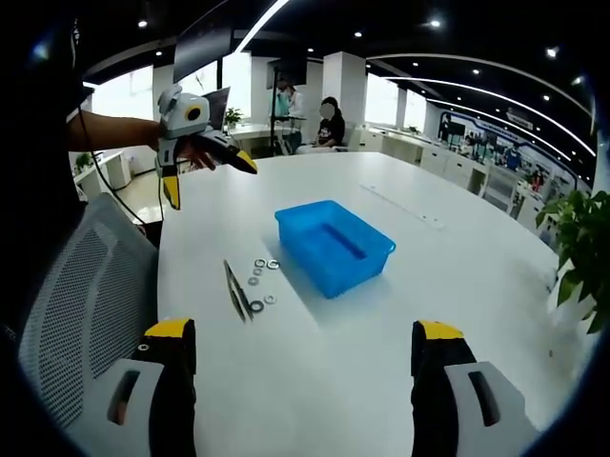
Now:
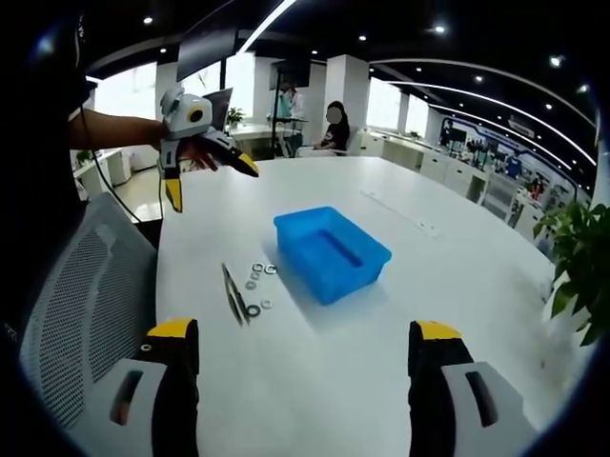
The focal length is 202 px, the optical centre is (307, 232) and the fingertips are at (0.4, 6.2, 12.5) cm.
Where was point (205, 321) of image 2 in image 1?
[205, 319]
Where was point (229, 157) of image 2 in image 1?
[227, 155]
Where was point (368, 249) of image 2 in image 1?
[371, 241]
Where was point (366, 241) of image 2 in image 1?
[369, 233]
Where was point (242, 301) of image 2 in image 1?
[245, 297]
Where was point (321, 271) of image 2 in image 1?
[325, 265]
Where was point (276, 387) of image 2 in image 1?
[281, 384]
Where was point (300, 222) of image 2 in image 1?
[302, 216]
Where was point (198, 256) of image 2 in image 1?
[199, 254]
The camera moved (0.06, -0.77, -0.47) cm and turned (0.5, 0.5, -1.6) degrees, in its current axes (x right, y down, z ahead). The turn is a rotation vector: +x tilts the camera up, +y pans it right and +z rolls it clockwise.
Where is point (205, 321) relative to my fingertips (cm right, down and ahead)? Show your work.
Match in image 1: (205, 319)
Lens distortion: too large to triangulate
Estimated depth ≈ 21.4 cm
Right of the camera ≈ -12.9 cm
Down from the camera ≈ 11.3 cm
From the fingertips = (right, down, depth) - fingertips = (-12.9, 11.3, 21.4) - (0.4, 6.2, 12.5) = (-13.3, 5.1, 8.9) cm
If I closed now, would that point be between the fingertips? no
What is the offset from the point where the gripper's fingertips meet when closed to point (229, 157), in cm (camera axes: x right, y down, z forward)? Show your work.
Match in image 1: (227, 155)
Lens distortion: too large to triangulate
Estimated depth ≈ 28.3 cm
Right of the camera ≈ -12.2 cm
Down from the camera ≈ -11.7 cm
From the fingertips = (right, down, depth) - fingertips = (-12.2, -11.7, 28.3) - (0.4, 6.2, 12.5) = (-12.6, -17.9, 15.8) cm
If I closed now, would that point be between the fingertips? no
